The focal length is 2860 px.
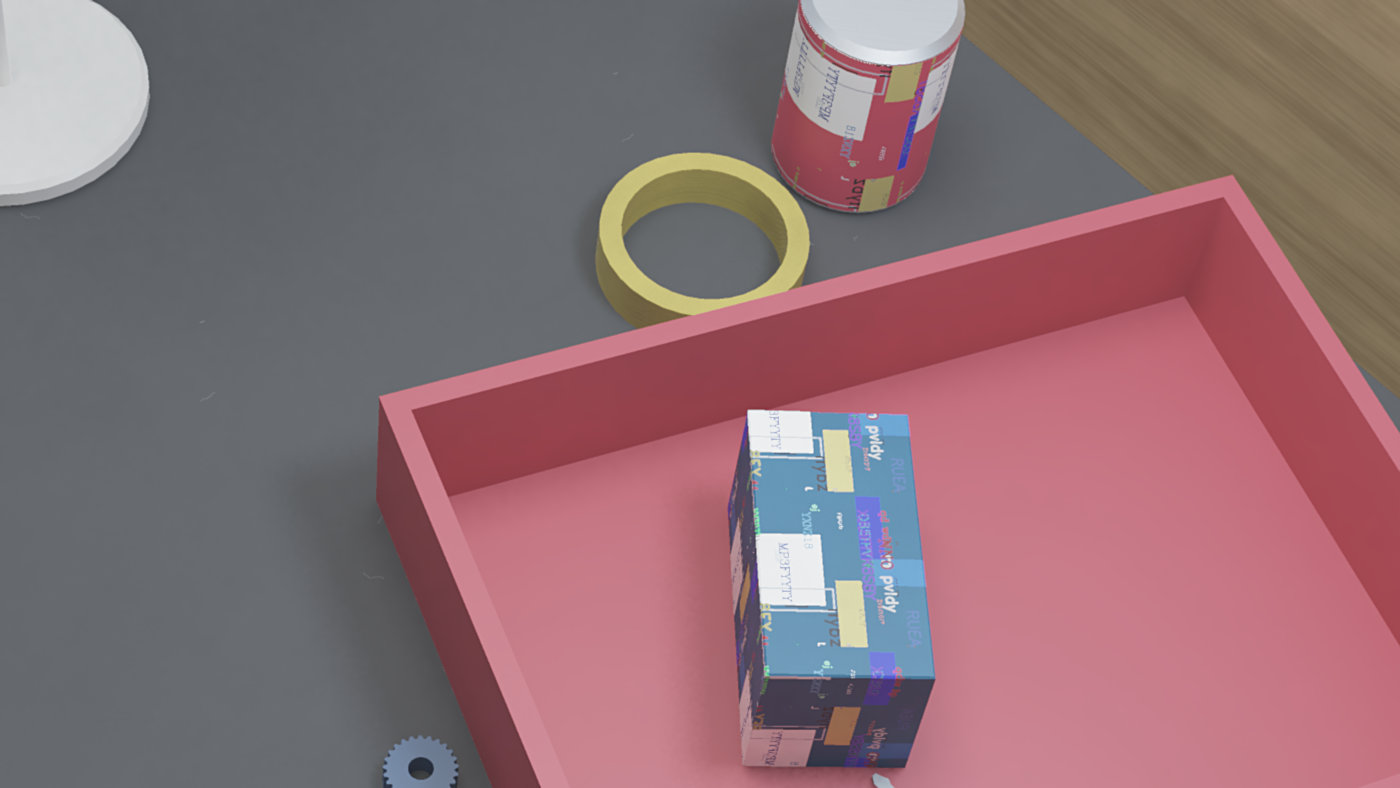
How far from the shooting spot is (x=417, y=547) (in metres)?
1.16

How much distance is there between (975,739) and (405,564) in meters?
0.25

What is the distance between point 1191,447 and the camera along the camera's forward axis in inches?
50.26

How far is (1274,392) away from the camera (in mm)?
1272

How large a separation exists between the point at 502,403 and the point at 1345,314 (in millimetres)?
752

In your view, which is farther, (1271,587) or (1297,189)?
(1297,189)

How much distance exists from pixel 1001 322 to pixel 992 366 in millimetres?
22

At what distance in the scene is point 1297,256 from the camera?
1.76 metres

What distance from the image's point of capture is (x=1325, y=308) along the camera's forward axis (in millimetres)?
1767

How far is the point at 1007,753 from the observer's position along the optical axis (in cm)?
117.4

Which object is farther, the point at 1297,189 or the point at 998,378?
the point at 1297,189

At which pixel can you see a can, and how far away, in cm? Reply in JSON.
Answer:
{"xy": [863, 98], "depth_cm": 127.2}

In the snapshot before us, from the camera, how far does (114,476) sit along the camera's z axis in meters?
1.21

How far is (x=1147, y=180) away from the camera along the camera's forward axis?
1.83 m

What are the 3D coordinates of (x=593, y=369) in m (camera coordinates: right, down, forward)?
(-0.044, -0.010, 1.183)

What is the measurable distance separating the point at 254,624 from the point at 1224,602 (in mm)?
412

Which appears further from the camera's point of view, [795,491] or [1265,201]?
[1265,201]

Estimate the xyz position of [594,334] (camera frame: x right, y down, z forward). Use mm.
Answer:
(-47, -27, 1281)
